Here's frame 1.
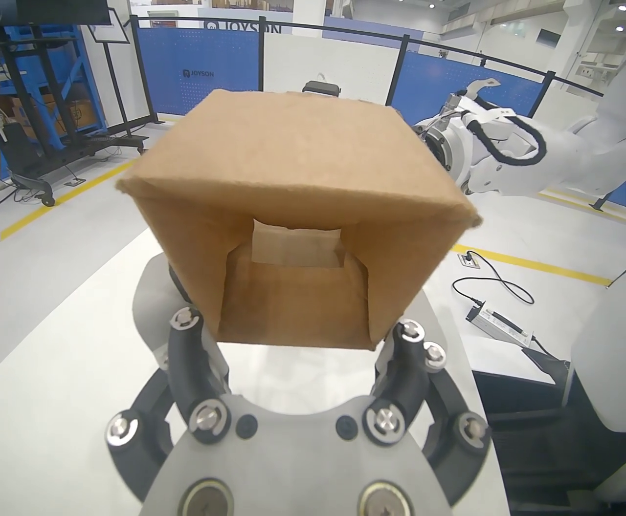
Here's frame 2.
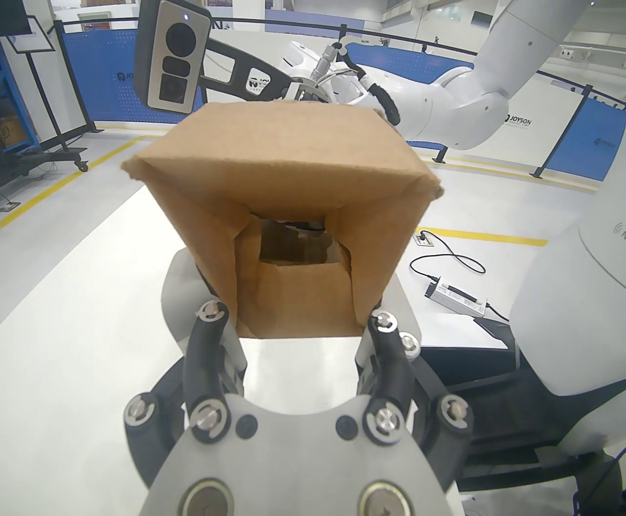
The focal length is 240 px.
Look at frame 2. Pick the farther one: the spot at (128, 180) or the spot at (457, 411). spot at (128, 180)
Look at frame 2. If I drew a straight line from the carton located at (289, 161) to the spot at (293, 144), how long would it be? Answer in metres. 0.01
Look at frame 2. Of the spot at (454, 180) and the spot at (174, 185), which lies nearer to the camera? spot at (174, 185)
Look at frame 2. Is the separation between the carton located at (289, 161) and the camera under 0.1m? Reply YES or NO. YES.
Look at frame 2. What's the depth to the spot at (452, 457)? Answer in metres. 0.06
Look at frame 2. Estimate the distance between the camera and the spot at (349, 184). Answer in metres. 0.07
